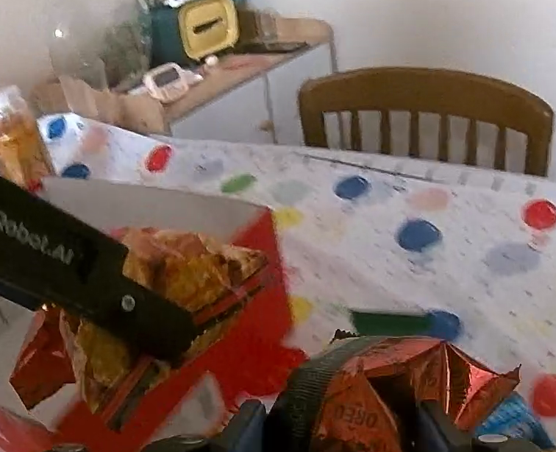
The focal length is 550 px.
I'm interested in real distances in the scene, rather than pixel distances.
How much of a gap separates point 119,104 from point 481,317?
0.67 meters

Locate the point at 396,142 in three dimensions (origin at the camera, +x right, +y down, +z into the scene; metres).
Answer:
(0.210, -0.152, 0.972)

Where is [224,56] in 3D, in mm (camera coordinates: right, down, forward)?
(-121, -372, 1172)

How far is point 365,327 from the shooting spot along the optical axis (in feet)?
1.08

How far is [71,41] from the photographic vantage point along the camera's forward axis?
0.94m

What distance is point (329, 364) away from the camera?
0.423ft

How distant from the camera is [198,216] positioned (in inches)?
16.18

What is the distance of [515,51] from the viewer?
105.7cm

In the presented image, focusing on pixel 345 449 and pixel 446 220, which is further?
pixel 446 220

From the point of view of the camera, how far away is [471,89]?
816 millimetres

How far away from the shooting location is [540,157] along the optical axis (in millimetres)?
767

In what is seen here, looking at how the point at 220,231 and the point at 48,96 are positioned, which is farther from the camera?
the point at 48,96

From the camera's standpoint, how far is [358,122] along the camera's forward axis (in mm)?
959

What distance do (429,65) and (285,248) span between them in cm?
83.3

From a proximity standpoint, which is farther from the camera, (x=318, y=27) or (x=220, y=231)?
(x=318, y=27)

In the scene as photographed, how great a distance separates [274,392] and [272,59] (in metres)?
0.86

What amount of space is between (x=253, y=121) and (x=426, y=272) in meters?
0.67
